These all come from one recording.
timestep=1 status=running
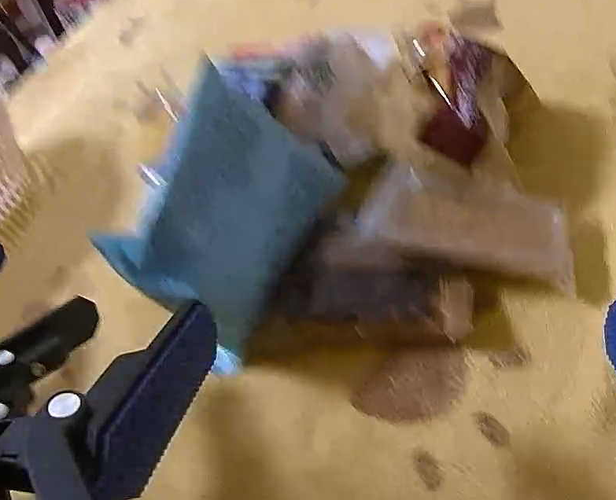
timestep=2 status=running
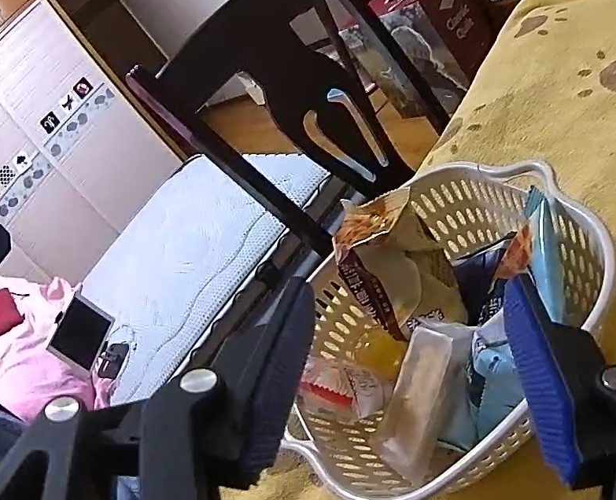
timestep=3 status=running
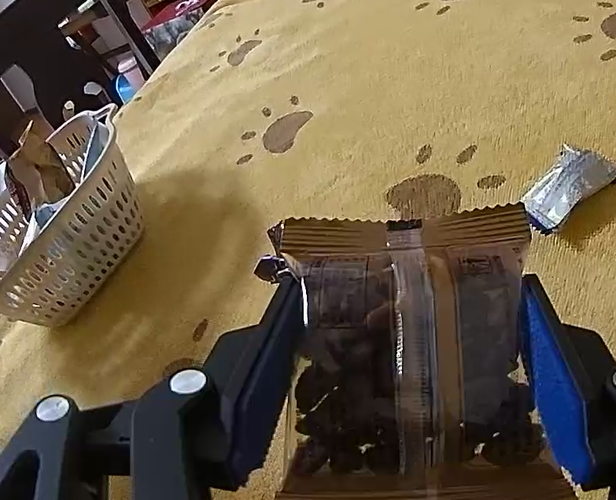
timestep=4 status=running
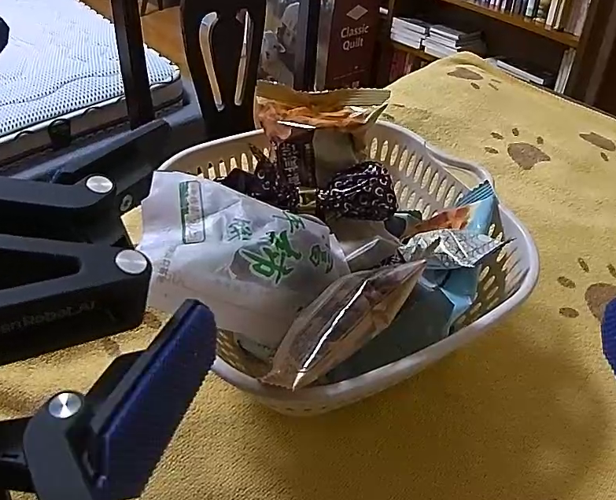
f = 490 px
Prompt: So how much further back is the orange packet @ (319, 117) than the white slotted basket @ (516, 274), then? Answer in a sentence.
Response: Measured from the camera, the orange packet @ (319, 117) sits behind the white slotted basket @ (516, 274) by 33 mm.

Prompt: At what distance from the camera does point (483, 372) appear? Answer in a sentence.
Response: The z-distance from the camera to point (483, 372) is 248 mm.

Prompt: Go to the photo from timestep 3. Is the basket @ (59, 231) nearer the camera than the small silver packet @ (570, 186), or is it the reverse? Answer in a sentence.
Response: Of the two, the basket @ (59, 231) and the small silver packet @ (570, 186), the one nearest the camera is the small silver packet.

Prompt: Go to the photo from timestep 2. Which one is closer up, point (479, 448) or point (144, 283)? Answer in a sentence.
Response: From the camera's viewpoint, the closer of point (479, 448) and point (144, 283) is point (479, 448).

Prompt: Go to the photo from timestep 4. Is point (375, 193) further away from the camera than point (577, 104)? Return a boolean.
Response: False

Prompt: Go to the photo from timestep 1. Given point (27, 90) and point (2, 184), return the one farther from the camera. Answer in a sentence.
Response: Between point (27, 90) and point (2, 184), the more distant from the lens is point (27, 90).

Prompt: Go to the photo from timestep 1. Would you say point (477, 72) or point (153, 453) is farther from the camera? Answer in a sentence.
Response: Ranking point (477, 72) and point (153, 453) by depth, the farther comes out as point (477, 72).

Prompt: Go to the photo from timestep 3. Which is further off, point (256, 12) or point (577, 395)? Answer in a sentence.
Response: Given point (256, 12) and point (577, 395), the farther one from the lens is point (256, 12).

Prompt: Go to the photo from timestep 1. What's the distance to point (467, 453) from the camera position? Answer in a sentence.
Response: The distance between the camera and point (467, 453) comes out to 143 mm.

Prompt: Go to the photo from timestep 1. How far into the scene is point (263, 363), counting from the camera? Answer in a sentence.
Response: Point (263, 363) lies at roughly 190 mm from the camera.

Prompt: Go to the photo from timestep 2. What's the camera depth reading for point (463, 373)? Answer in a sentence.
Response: The picture puts point (463, 373) at a depth of 207 mm.

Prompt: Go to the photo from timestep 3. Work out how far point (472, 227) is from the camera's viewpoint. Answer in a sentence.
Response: The depth of point (472, 227) is 121 mm.

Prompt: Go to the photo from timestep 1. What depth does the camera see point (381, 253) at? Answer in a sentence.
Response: The scene depth at point (381, 253) is 176 mm.

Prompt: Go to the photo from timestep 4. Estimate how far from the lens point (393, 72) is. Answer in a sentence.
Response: From the lens, point (393, 72) is about 1930 mm away.

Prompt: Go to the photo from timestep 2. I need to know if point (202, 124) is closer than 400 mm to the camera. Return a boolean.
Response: False

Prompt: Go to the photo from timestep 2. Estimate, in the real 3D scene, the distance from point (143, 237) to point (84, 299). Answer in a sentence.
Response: Point (84, 299) lies at a distance from point (143, 237) of about 798 mm.

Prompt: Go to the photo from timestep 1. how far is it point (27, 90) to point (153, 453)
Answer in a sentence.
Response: The straight-line distance between point (27, 90) and point (153, 453) is 514 mm.

